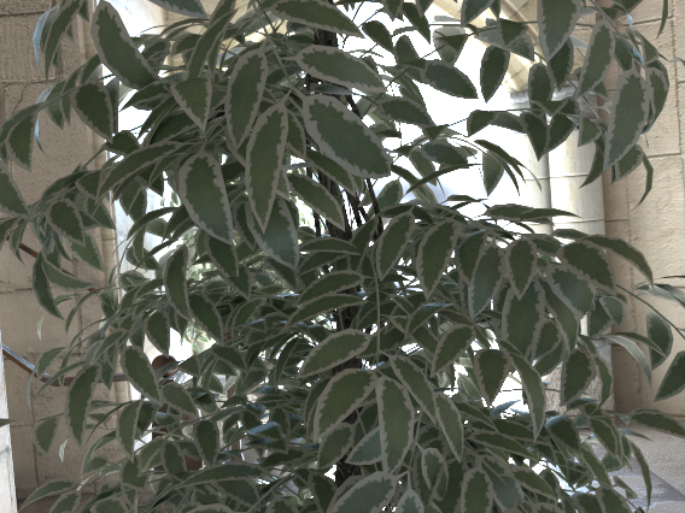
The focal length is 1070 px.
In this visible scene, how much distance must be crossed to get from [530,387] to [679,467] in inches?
162

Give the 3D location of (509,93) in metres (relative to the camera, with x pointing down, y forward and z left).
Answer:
(-0.83, 5.44, -0.85)

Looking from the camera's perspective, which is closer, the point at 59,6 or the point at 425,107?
the point at 59,6

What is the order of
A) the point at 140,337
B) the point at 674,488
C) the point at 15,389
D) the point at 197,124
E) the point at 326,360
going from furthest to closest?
the point at 674,488, the point at 15,389, the point at 140,337, the point at 326,360, the point at 197,124

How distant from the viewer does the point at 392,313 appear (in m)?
0.84

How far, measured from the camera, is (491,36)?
3.41 ft

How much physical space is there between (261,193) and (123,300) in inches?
17.8

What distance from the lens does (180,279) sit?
2.82 feet

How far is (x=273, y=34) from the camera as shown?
1.04 meters

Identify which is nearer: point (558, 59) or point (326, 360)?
point (326, 360)

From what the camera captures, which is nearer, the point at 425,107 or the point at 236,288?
the point at 236,288

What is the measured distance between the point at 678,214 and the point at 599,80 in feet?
15.7

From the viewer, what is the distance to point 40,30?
3.13ft

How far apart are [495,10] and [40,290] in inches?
17.7

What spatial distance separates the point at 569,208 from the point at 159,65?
457 cm

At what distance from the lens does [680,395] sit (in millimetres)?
5410

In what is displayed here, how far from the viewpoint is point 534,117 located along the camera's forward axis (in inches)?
38.2

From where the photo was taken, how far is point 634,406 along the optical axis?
220 inches

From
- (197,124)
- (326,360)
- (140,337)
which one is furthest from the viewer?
(140,337)

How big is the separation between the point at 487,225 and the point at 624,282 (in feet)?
15.0

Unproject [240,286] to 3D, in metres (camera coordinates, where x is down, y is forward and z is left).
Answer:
(0.02, 0.86, 0.08)

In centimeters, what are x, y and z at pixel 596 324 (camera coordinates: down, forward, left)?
(7, 110, -26)

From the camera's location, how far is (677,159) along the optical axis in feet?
17.5
